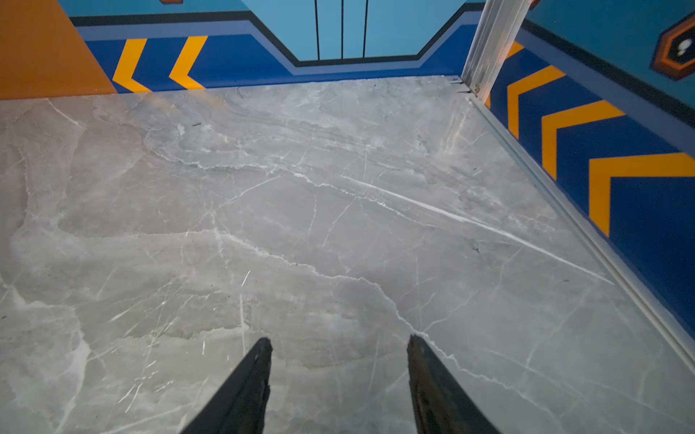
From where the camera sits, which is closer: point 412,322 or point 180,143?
point 412,322

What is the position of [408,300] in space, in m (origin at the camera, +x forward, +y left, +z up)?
(0.175, -0.050, -0.061)

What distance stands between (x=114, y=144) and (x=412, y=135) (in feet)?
1.147

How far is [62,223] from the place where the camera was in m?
0.215

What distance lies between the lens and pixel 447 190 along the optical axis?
9.45 inches

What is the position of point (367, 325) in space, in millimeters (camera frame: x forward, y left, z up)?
(165, -19, -73)

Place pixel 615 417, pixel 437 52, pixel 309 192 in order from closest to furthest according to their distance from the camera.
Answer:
1. pixel 615 417
2. pixel 309 192
3. pixel 437 52

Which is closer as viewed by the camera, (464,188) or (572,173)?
(464,188)

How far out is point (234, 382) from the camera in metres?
0.070

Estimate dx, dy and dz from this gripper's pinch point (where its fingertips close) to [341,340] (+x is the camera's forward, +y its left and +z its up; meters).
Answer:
(0.065, -0.002, -0.030)

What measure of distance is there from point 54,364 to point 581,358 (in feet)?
1.082

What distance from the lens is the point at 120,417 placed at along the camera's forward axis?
0.136 m

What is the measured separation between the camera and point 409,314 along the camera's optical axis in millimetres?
169

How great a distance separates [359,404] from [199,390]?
9.4cm

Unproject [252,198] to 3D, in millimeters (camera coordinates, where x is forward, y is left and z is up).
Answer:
(233, 82, 10)

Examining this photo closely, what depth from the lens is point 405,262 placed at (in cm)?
19.3

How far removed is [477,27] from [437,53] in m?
0.065

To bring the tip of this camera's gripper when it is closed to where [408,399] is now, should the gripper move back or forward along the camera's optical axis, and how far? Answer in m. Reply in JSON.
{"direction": "forward", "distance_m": 0.047}

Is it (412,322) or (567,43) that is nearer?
(412,322)

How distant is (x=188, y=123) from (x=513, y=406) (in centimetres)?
39.3

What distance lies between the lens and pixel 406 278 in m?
0.185

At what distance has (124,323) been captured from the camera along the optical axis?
0.543ft

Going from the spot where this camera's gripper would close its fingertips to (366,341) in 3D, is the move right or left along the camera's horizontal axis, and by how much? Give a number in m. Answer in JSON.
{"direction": "right", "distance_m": 0.019}

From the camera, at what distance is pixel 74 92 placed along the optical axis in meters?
0.379

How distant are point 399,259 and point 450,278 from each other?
0.129 feet

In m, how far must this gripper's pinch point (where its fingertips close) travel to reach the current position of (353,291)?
0.085

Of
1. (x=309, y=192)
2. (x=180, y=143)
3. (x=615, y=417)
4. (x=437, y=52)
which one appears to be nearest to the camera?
(x=615, y=417)
